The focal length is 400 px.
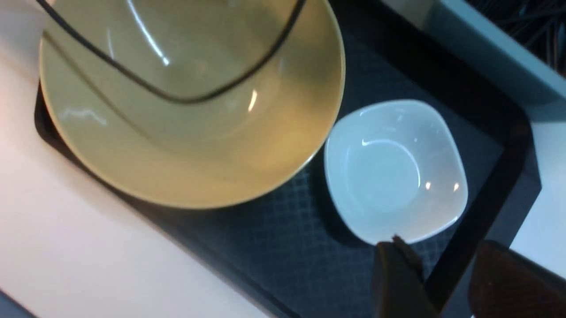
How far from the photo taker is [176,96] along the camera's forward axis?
1.209 ft

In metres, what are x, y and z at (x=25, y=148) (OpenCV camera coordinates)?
(-0.235, -0.016, 0.357)

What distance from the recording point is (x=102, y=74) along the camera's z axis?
1.133 ft

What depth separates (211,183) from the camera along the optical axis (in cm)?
31.1

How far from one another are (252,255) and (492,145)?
0.861 feet

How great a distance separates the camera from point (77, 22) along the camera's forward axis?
0.322 meters

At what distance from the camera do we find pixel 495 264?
0.097 meters

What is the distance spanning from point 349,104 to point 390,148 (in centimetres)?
5.9

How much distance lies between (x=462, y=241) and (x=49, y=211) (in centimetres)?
37.3

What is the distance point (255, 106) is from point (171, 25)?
0.337ft

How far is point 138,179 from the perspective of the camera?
0.978 feet

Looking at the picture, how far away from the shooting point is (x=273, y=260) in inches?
14.14

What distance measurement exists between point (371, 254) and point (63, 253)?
0.269 metres

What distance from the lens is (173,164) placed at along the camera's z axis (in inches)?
12.90

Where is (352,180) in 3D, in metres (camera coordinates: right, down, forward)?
(0.058, 0.014, 0.379)

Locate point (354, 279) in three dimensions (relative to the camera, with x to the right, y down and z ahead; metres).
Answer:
(0.058, 0.103, 0.365)

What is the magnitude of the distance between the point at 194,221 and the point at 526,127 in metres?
0.336

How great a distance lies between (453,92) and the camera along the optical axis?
0.409 meters
